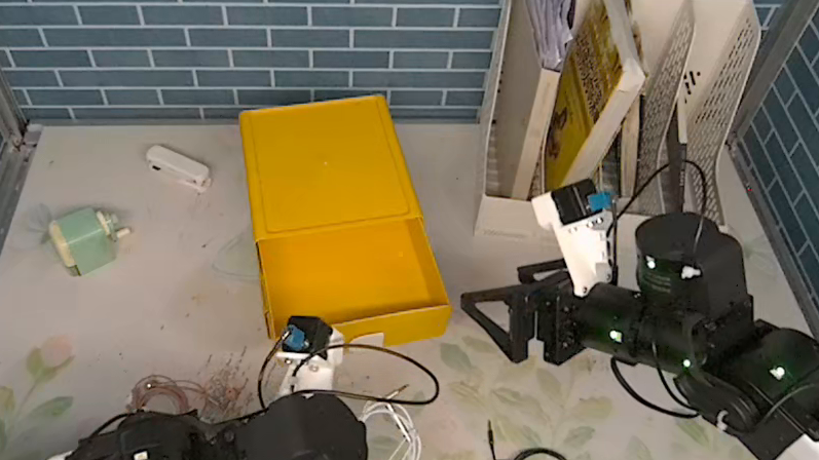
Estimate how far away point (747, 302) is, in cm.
54.6
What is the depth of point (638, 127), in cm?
102.8
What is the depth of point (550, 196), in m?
0.639
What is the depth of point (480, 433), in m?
0.912
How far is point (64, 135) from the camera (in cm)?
124.0
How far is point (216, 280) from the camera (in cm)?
106.0
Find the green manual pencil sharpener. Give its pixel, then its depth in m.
(86, 237), 0.997 m
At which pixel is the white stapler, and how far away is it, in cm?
(162, 160), 115.1 cm
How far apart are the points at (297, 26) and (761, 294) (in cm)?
76.3
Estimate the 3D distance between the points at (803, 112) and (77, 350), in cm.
106.8
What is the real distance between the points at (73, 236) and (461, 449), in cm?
56.3
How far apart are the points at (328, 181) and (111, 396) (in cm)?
37.8
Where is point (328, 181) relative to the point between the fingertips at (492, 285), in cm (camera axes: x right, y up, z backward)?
-16.0, 10.2, -15.4
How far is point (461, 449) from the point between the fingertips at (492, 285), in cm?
28.2
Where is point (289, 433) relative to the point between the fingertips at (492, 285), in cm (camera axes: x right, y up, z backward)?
-17.4, -5.8, 25.6
